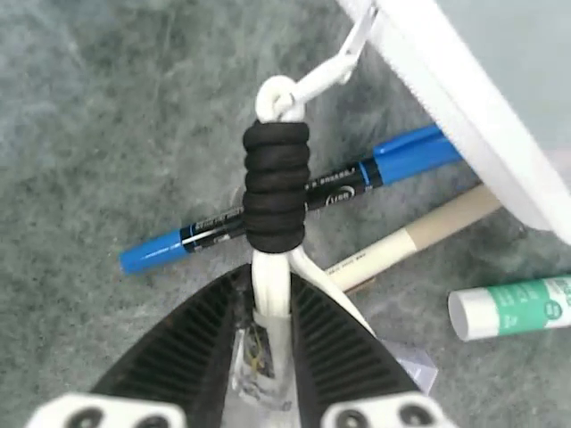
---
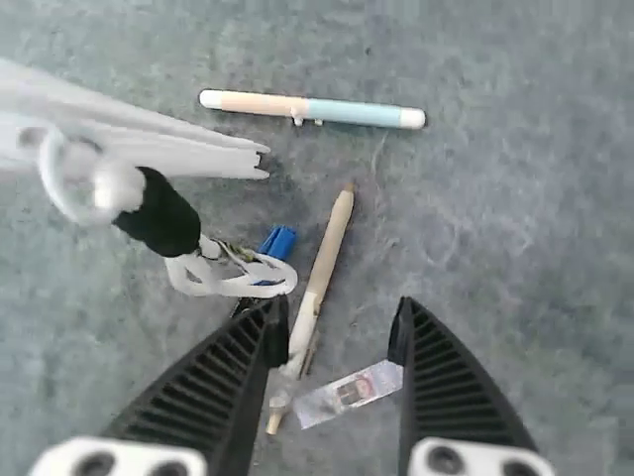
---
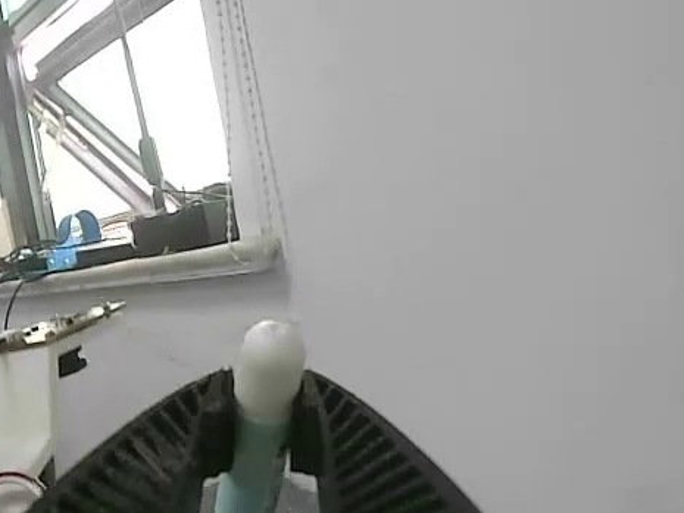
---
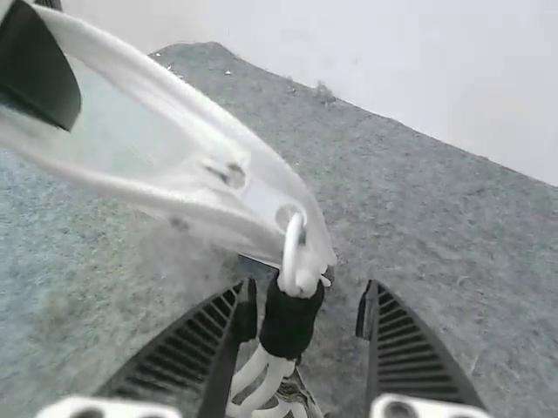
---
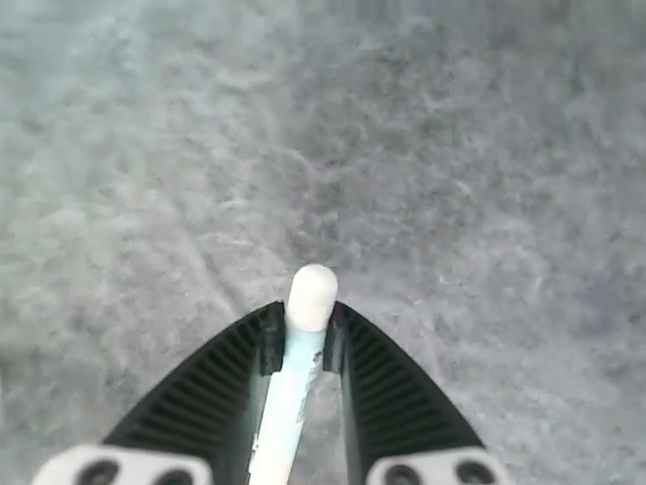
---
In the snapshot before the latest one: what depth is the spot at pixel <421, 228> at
Roughly 30.3 centimeters.
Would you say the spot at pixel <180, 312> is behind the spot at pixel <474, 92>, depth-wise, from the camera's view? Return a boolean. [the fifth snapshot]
True
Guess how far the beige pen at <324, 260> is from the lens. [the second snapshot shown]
Roughly 25.3 centimeters.
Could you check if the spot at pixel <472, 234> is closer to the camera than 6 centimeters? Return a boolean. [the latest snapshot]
False
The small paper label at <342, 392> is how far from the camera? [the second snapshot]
Roughly 24.0 centimeters.
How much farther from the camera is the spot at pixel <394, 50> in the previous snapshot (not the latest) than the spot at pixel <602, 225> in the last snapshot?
27.8 centimeters.
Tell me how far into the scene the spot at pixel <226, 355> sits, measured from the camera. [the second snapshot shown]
Roughly 10.4 centimeters.
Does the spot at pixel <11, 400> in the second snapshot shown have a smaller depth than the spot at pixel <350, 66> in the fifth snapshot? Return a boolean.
False
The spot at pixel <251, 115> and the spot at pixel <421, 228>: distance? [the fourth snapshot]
Roughly 22.7 centimeters.
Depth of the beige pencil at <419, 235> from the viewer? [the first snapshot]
Roughly 15.2 centimeters.
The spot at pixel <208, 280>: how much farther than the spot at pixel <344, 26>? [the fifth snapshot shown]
Roughly 3.0 centimeters.
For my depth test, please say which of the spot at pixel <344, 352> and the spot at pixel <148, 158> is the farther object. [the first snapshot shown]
The spot at pixel <148, 158>.
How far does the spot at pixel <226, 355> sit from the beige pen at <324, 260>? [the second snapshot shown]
Roughly 15.2 centimeters.
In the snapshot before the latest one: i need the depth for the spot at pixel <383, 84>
Roughly 43.7 centimeters.
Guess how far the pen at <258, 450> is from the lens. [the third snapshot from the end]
Roughly 11.9 centimeters.
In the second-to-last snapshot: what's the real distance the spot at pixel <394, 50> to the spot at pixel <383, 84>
Roughly 4.0 centimeters.
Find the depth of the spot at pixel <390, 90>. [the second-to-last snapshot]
Roughly 43.4 centimeters.
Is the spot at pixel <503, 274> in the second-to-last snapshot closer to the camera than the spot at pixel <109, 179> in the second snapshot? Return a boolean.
False
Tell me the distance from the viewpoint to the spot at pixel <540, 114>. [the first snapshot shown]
Roughly 14.7 centimeters.
